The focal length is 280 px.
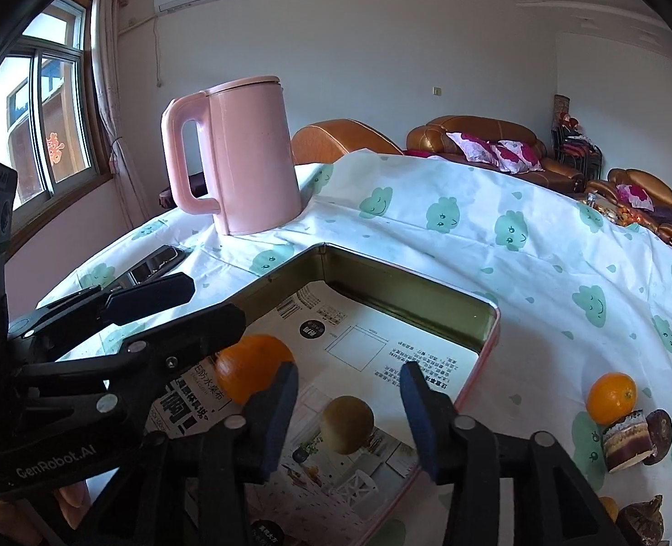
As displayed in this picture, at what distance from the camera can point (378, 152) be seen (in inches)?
46.52

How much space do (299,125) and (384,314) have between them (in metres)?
2.334

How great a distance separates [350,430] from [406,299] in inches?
4.31

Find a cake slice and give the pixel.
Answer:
(626, 441)

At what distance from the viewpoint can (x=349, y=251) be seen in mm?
213

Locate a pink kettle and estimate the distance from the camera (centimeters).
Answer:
[248, 160], 33.4 centimeters

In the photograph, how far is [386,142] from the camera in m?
1.215

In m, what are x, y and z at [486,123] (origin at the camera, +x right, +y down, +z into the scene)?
(1.585, -1.650, 2.378)

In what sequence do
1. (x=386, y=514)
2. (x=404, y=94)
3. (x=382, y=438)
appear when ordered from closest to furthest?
(x=386, y=514) < (x=382, y=438) < (x=404, y=94)

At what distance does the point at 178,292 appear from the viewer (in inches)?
5.51

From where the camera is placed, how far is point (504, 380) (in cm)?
15.0

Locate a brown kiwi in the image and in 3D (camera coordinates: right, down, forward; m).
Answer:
[347, 425], at (0.005, 0.070, 0.116)

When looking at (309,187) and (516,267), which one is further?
(309,187)

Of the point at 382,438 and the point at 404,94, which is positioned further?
the point at 404,94

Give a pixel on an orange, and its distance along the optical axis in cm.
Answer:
[248, 370], 13.8 cm

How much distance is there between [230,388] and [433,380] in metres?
0.122

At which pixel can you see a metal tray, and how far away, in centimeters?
(403, 297), 19.9 centimeters

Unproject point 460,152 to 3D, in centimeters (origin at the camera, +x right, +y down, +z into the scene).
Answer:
(107.0, -108.0, 211.7)

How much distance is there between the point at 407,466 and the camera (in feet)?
0.377

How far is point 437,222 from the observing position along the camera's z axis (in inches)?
13.41

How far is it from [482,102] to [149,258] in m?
3.468

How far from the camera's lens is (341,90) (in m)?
2.071
